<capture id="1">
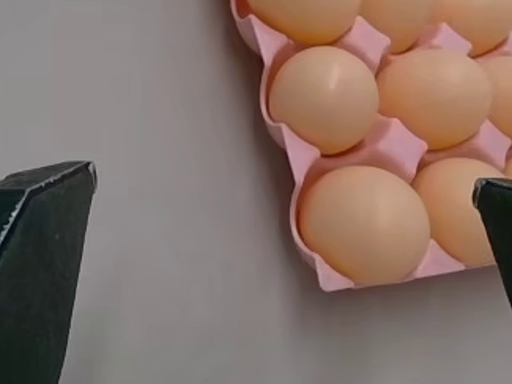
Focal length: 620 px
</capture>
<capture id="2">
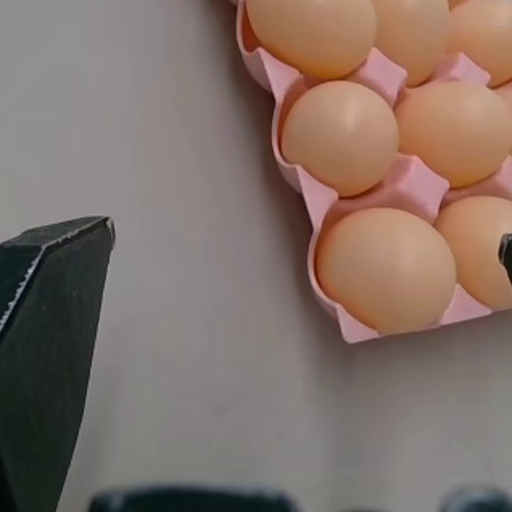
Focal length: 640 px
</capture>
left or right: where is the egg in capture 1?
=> right
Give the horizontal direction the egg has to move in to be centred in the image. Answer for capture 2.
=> left
